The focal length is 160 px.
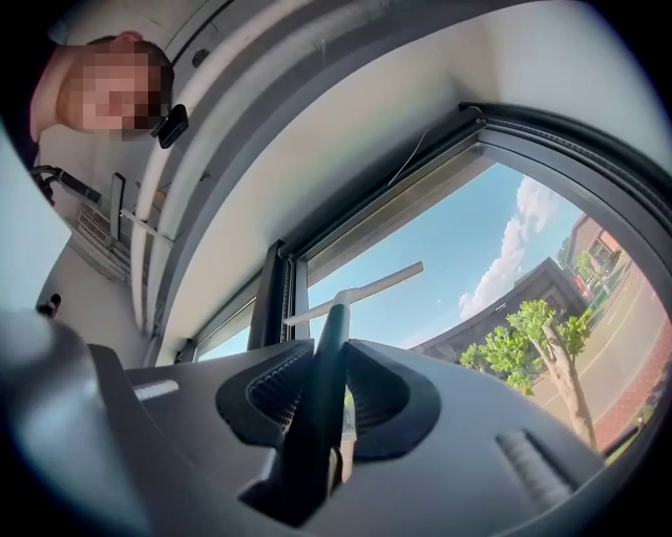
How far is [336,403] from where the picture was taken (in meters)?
0.075

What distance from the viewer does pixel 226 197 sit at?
0.454 m

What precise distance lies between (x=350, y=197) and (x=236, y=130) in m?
0.581

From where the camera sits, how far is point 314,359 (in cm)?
10.2

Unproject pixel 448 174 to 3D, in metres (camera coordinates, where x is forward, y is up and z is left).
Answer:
(0.405, 0.290, -0.367)

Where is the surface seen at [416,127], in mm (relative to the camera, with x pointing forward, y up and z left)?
(370, 430, -256)

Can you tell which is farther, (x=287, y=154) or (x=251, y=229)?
(x=251, y=229)

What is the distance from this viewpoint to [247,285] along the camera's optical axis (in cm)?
74.0

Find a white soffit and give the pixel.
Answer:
(347, 137)

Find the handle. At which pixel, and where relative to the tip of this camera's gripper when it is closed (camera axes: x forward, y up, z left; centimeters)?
(323, 391), offset (-2.4, -2.5, -0.1)

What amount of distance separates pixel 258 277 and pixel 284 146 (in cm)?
54.2

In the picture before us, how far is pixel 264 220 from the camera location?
0.537 m

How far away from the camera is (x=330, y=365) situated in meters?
0.098

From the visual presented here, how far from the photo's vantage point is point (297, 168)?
433 millimetres

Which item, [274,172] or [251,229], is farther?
[251,229]

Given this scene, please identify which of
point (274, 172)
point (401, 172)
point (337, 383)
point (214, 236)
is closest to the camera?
point (337, 383)

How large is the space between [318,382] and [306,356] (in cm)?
1.9

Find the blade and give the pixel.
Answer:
(359, 295)

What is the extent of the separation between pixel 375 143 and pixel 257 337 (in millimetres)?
623

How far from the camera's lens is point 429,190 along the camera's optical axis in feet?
1.425
